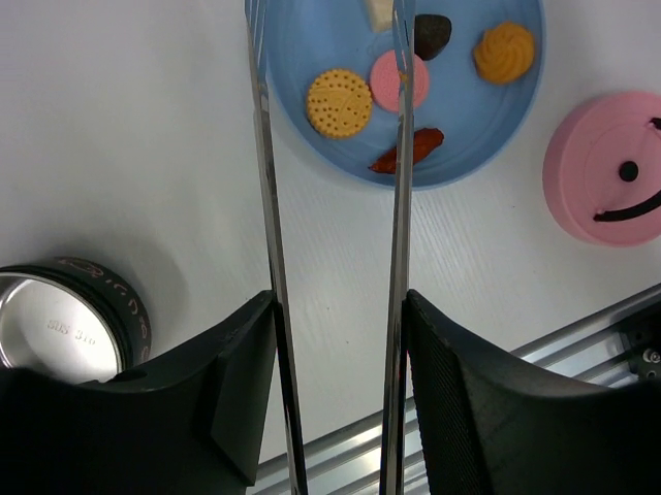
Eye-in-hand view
What depth would a depth sensor at the camera report for the lunch box near 52,330? 29.2cm
Between the orange biscuit near 339,101 and the lunch box near 52,330, how far is it? 26.6cm
At what distance from the camera does the red-brown strip near 426,142 appear? 28.9cm
distance camera the surface at 185,323 30.8cm
How far is the red-brown strip near 426,142 from the pink disc near 384,80? 5.3cm
If you measured straight from the surface at 326,57 to the surface at 185,323 with a ruler, what would you get? 22.3cm
